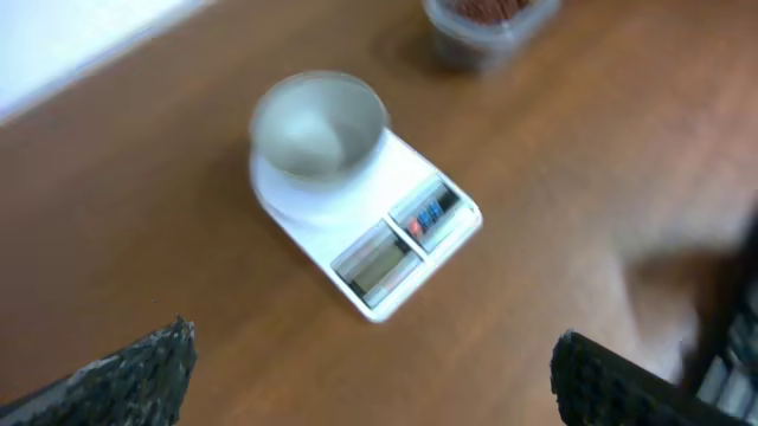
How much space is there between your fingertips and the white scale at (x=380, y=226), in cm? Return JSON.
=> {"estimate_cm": 27.3}
